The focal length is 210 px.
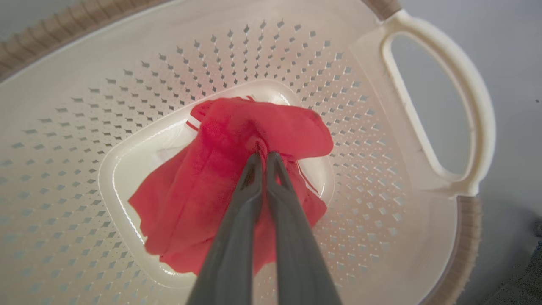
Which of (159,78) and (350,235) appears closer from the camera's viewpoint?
(159,78)

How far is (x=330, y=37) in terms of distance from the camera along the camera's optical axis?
16.3 cm

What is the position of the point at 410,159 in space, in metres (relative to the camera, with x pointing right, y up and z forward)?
(0.111, -0.010, 0.161)

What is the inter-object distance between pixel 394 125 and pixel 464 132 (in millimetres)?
231

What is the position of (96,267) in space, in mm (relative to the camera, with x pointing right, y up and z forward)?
(-153, -107, 178)

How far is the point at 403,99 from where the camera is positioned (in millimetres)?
146

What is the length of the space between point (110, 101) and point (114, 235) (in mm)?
140

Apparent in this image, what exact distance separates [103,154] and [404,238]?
0.295 m

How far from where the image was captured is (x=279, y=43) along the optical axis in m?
0.182

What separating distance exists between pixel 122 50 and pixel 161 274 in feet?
0.764

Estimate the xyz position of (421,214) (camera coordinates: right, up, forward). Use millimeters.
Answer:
(118, -53, 158)

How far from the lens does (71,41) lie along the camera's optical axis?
0.106 metres

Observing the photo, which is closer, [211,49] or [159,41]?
[159,41]

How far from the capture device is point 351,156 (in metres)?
0.229

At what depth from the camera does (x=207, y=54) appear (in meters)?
0.168

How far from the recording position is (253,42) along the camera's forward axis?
17.3 centimetres

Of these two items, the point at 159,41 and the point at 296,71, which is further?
the point at 296,71

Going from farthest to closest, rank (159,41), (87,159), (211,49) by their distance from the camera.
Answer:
(87,159), (211,49), (159,41)

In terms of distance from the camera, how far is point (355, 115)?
19.9cm

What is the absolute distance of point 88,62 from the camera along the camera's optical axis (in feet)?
0.402

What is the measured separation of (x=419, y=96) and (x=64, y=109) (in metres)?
0.390

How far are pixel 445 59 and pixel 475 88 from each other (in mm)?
22

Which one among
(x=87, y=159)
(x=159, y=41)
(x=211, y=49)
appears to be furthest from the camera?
(x=87, y=159)
